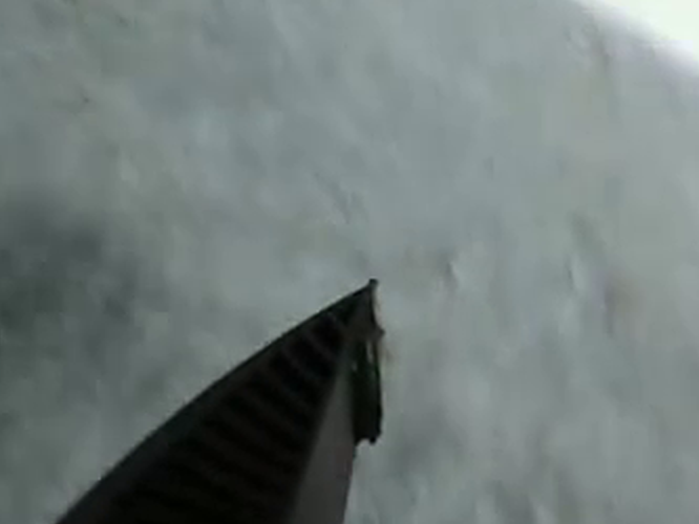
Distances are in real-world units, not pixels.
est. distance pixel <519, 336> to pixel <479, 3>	7.3 inches
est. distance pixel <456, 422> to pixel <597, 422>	2.0 inches
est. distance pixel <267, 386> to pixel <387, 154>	7.9 inches
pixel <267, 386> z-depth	4.4 inches
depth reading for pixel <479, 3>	15.9 inches
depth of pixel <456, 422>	9.8 inches
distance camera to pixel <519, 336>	11.0 inches
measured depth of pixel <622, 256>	13.1 inches
